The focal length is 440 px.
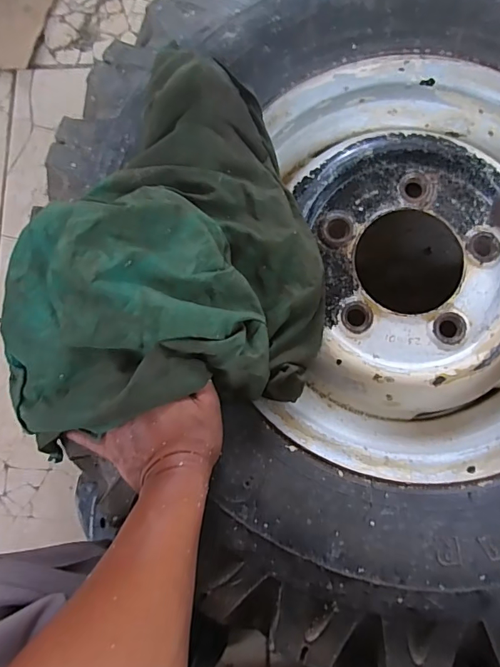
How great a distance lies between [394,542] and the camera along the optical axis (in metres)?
0.39

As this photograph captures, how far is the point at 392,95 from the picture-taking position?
1.597 ft

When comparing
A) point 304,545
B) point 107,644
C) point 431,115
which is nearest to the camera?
point 107,644

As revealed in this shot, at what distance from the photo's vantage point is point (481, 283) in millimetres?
456

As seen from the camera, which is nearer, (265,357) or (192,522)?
(192,522)

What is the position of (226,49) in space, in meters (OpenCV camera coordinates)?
(-0.023, -0.289, 0.437)

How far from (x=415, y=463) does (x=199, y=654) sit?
1.193 feet

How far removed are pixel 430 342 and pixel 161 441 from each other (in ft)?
0.94

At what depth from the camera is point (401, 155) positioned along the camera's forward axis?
18.34 inches

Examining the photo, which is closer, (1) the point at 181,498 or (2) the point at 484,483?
(1) the point at 181,498

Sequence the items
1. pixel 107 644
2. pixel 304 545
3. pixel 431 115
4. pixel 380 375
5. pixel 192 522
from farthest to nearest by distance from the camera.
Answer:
pixel 431 115, pixel 380 375, pixel 304 545, pixel 192 522, pixel 107 644

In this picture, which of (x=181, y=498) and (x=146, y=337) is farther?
(x=146, y=337)

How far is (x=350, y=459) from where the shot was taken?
42.6cm

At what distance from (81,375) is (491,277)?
0.42 meters

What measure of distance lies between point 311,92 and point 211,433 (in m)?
0.38

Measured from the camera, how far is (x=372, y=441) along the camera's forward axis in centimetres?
45.6

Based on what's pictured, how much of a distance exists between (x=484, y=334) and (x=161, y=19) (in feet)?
1.58

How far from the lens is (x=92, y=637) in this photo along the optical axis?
0.21 meters

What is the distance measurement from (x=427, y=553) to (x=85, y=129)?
52.2cm

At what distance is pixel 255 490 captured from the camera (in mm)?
396

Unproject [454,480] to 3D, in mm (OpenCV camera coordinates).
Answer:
(193, 138, 413)

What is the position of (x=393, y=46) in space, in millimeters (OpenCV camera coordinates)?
(154, -307, 454)

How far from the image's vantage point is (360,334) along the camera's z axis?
457 mm
